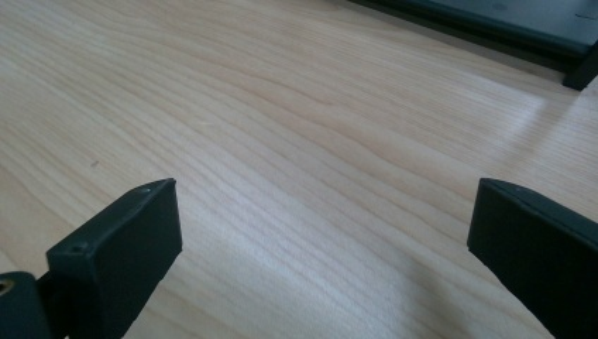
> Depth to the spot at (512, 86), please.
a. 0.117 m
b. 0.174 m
b
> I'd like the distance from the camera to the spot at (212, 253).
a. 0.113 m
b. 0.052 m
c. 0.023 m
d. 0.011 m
a
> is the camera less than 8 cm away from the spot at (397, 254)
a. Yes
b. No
b
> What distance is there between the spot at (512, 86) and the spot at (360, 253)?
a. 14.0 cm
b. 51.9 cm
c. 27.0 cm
a
